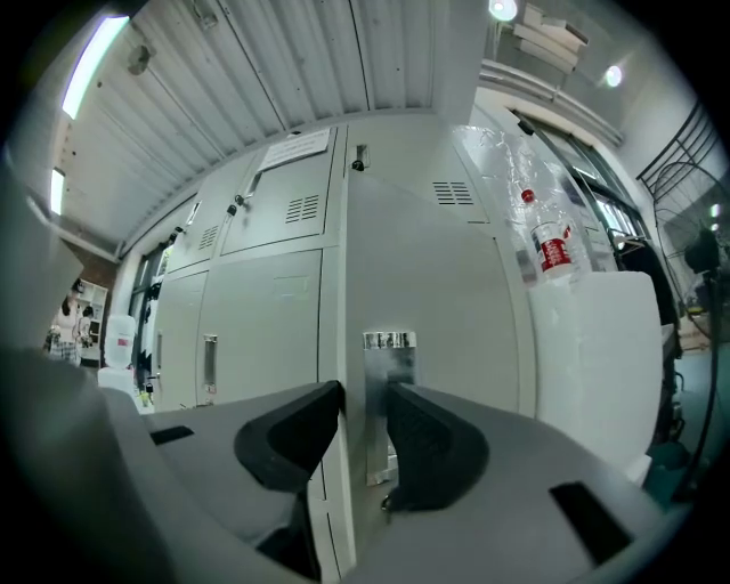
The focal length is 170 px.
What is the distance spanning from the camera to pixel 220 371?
0.245 metres

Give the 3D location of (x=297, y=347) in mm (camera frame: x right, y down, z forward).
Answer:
(-99, 75, 238)

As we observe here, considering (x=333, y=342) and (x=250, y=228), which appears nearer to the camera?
(x=333, y=342)

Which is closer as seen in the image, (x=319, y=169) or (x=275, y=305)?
(x=275, y=305)

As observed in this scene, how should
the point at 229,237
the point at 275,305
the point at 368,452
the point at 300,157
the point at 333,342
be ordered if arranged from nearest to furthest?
the point at 368,452
the point at 333,342
the point at 275,305
the point at 229,237
the point at 300,157

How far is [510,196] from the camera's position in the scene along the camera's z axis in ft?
1.099

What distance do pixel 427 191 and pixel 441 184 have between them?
0.127 ft

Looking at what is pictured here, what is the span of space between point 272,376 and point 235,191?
1.663ft

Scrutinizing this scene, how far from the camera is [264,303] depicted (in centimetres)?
26.5

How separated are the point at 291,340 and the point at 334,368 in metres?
0.079

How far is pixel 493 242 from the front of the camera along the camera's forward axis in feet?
0.783

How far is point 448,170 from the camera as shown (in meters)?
0.289

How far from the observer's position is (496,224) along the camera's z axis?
24.6 cm

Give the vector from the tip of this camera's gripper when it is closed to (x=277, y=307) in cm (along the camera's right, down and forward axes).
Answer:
(-13.3, -3.6, 15.3)

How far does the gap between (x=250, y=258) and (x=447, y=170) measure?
0.437 metres

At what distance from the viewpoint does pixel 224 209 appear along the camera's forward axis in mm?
365

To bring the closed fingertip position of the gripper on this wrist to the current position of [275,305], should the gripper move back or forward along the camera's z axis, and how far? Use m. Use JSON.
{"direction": "forward", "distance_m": 0.154}

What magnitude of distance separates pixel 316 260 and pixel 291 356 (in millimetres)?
154

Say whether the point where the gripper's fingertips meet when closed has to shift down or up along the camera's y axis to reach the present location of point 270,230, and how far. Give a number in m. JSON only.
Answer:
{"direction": "up", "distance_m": 0.184}

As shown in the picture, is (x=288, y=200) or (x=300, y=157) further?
(x=300, y=157)

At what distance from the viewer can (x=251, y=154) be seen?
0.433m

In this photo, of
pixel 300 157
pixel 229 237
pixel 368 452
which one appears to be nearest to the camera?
pixel 368 452

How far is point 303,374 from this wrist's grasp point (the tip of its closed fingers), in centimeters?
15.5

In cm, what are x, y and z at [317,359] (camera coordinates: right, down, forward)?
(-6.7, 8.9, 23.0)

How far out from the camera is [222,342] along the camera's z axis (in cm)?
25.8

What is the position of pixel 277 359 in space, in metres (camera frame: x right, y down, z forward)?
(-0.132, 0.096, 0.237)

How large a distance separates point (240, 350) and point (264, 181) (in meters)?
0.412
